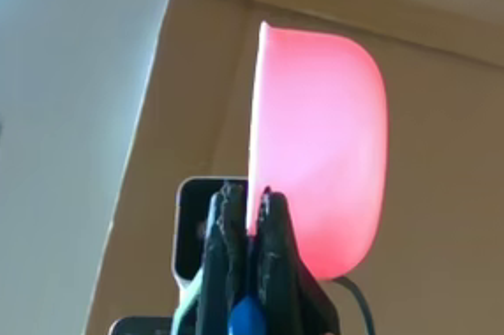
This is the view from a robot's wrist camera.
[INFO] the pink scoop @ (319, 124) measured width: 33 mm
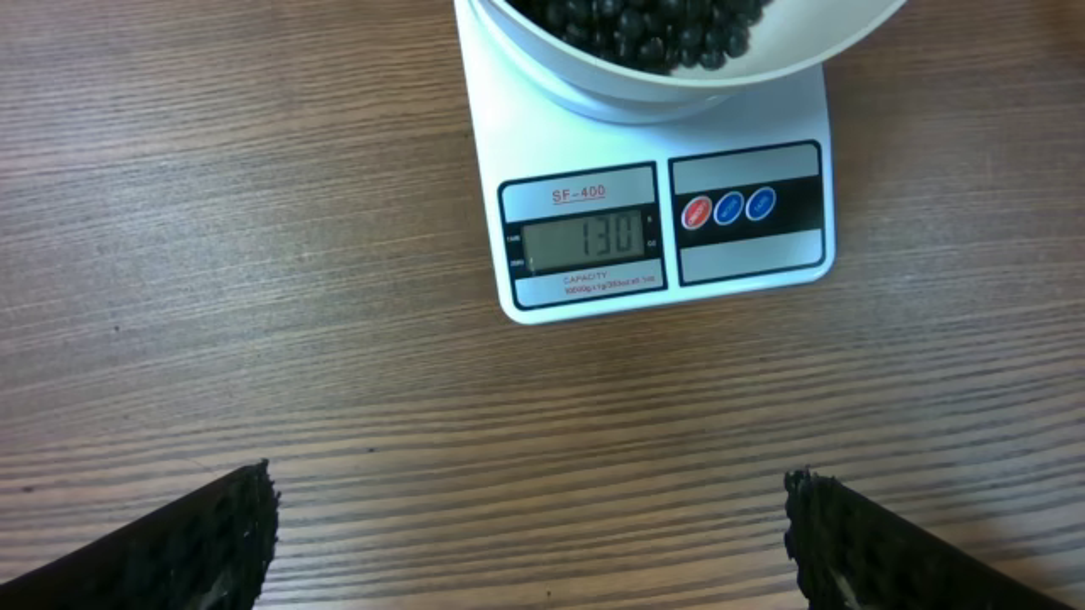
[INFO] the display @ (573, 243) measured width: 21 mm
